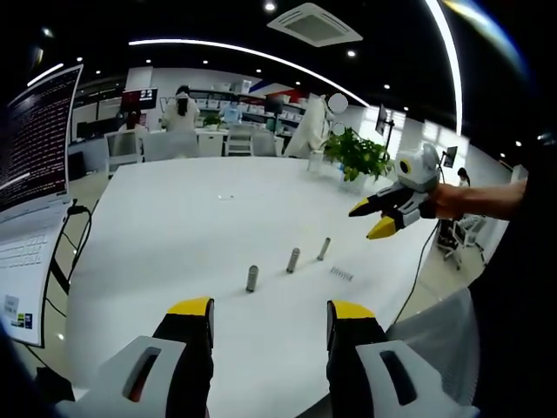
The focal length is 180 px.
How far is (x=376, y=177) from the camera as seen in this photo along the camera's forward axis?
0.88 m

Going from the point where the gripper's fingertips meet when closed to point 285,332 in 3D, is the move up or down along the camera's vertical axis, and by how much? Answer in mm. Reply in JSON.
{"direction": "down", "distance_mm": 117}

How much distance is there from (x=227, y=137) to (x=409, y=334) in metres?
3.21

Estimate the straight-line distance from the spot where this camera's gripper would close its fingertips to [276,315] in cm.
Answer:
18.2

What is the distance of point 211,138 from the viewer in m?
2.68

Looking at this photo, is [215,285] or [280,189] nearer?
[215,285]

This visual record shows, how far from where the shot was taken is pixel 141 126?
1.56 meters

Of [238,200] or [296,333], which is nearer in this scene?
[296,333]

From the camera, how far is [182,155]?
1.18m

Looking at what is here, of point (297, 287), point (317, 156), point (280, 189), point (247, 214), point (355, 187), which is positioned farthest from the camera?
point (317, 156)

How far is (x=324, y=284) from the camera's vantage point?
1.127 feet

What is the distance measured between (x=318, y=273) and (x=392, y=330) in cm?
20.6

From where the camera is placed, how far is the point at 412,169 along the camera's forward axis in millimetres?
233

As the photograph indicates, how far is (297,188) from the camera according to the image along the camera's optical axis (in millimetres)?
808

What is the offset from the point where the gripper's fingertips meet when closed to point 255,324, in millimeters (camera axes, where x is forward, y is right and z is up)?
(132, -31, -106)

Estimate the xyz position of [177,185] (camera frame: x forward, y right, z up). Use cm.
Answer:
(63.2, -37.0, 12.0)

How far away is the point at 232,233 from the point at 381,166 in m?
0.79

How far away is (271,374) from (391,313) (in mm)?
266

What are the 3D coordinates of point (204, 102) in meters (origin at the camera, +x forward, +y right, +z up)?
(4.406, -2.025, 3.387)

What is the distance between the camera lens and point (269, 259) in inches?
15.12

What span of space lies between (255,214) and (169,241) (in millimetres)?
261

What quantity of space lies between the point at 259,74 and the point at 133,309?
21.381ft

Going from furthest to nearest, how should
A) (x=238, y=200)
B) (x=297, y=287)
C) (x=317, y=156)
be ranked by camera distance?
(x=317, y=156) > (x=238, y=200) > (x=297, y=287)

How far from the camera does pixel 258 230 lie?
1.561 feet

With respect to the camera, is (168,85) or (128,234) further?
(168,85)

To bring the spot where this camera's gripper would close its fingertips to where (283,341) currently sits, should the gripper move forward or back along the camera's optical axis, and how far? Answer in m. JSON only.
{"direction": "forward", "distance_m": 0.111}

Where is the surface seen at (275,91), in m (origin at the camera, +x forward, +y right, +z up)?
(5.139, 0.062, 4.184)
